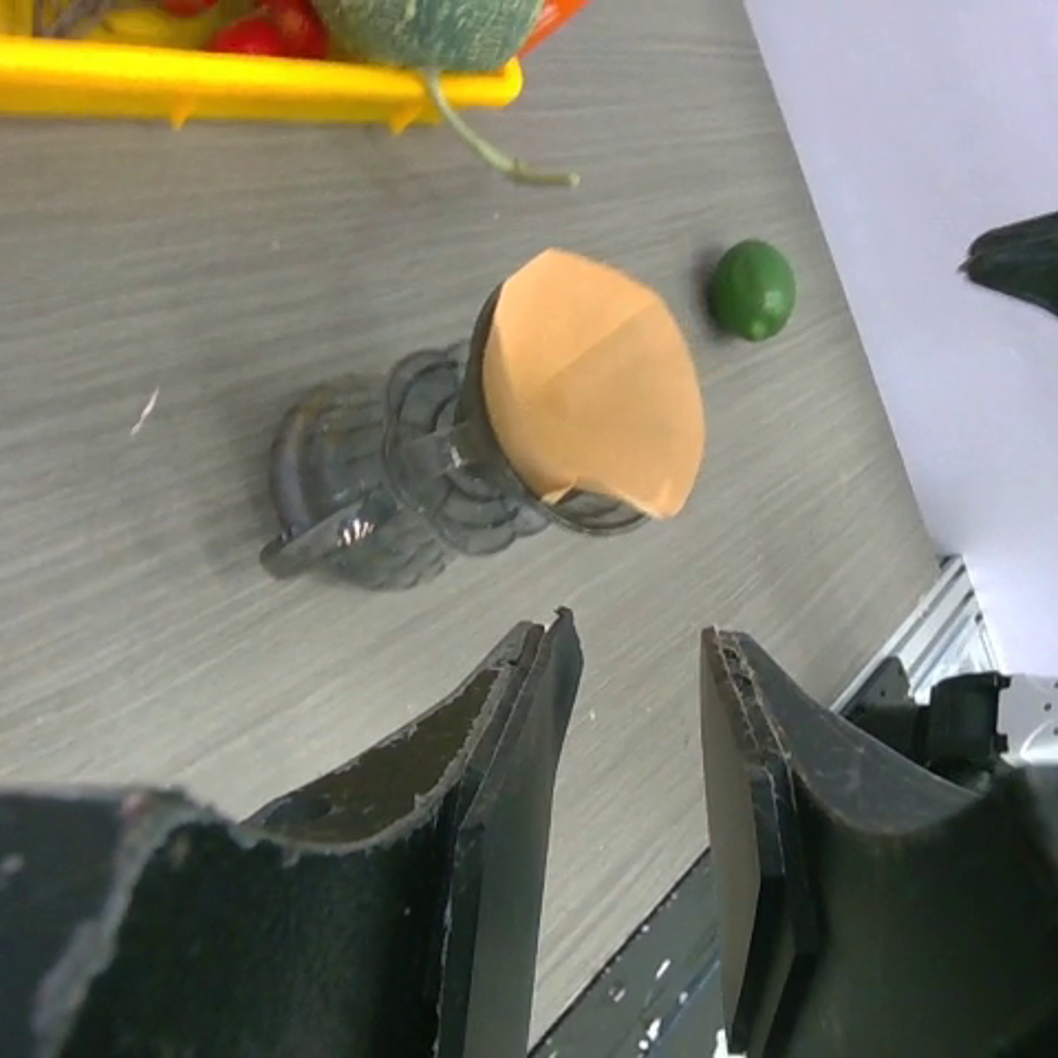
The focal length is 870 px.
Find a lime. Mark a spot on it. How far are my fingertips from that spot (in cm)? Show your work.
Where the fingertips would meet: at (632, 639), depth ≈ 14.9 cm
Lime: at (754, 285), depth ≈ 66.0 cm
Ahead = object depth − fingertip depth = 66.0 − 14.9 = 51.1 cm
Right of the fingertips ≈ 8.2 cm
Down from the fingertips ≈ -20.8 cm
Distance = √(ahead² + right² + down²) = √(51.1² + 8.2² + (-20.8)²) = 55.8 cm
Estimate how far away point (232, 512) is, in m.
0.394
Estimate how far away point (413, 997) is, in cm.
6.3
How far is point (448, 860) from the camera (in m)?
0.065
